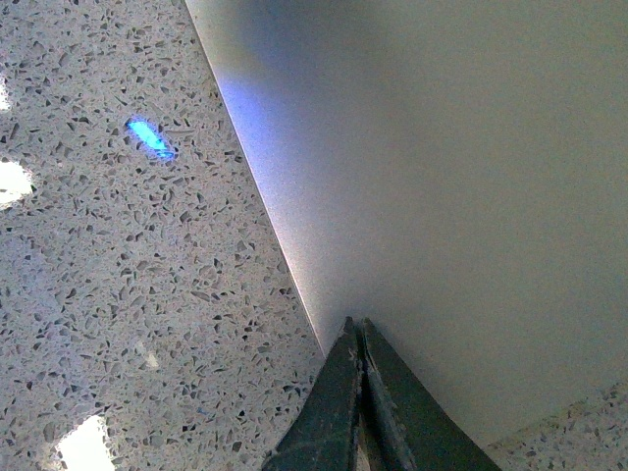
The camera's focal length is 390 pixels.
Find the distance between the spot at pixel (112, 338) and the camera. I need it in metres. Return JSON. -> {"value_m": 0.109}
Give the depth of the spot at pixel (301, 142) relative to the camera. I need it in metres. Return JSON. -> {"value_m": 0.114}
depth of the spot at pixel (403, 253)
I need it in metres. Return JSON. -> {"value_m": 0.108}
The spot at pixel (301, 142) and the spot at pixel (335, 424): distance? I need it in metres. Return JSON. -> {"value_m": 0.077}
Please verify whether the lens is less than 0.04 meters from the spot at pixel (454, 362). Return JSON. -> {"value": false}
